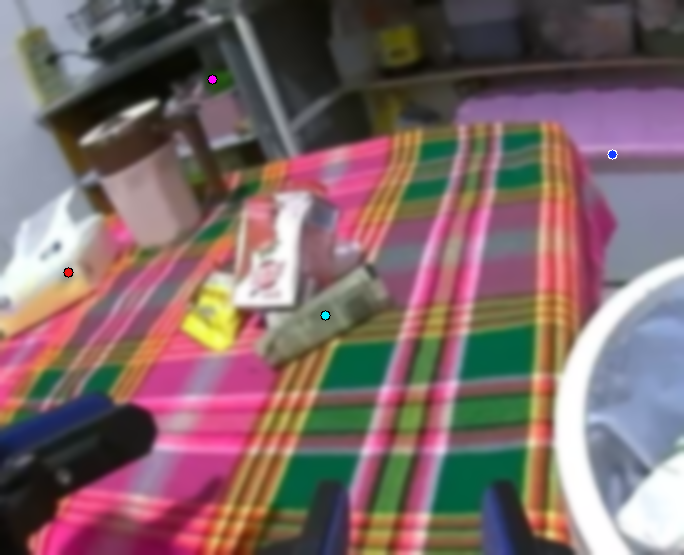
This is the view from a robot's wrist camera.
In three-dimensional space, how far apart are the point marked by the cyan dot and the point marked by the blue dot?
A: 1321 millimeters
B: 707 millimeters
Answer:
B
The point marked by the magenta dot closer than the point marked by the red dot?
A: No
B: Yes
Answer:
A
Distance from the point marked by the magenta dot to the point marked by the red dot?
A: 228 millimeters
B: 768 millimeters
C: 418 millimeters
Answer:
B
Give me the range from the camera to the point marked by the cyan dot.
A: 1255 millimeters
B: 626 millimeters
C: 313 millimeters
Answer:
C
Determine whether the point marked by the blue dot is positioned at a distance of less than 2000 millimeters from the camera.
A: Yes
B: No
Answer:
A
